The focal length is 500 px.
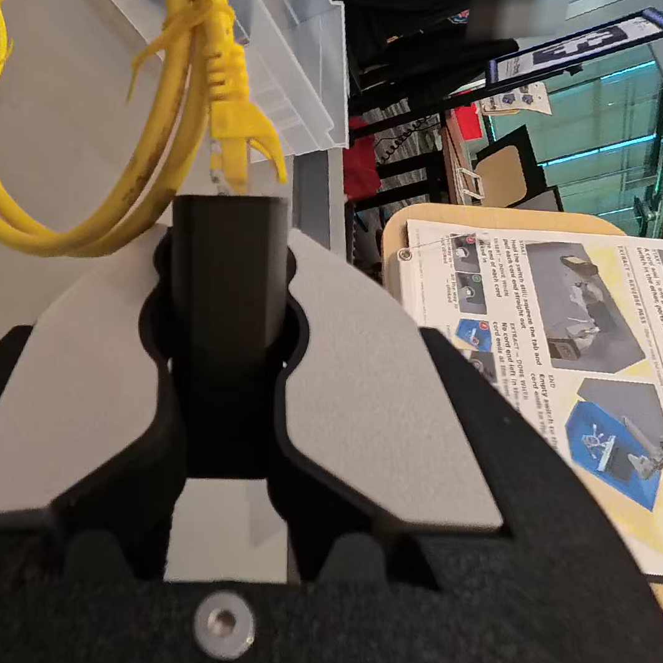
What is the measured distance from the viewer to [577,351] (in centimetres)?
48.2

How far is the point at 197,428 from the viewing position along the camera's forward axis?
0.096m

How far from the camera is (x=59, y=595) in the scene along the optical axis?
1.95 inches

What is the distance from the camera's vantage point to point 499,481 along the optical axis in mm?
76

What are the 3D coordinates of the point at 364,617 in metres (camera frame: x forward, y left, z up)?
(0.055, -0.002, -0.028)

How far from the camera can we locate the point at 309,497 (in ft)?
0.241

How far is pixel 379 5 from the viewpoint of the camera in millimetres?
1159

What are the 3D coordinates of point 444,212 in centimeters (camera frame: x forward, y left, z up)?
(51.8, -10.0, 12.3)

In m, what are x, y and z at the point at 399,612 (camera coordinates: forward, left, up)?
(0.056, -0.005, -0.027)

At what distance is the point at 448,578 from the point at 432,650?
11 mm

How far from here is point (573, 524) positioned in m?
0.073

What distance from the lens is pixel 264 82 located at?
393mm

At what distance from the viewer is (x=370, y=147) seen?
2850 millimetres
